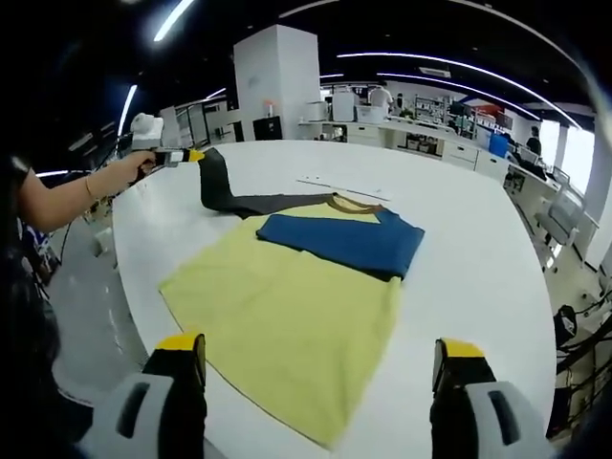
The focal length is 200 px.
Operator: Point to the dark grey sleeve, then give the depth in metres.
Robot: x=229, y=196, 0.48m
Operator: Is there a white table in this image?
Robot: Yes.
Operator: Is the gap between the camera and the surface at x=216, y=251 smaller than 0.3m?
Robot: No.
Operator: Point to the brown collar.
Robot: x=346, y=203
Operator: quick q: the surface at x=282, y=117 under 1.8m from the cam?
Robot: No.
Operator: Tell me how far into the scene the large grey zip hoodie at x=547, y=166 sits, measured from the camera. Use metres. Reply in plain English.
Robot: I don't see any large grey zip hoodie in this image.
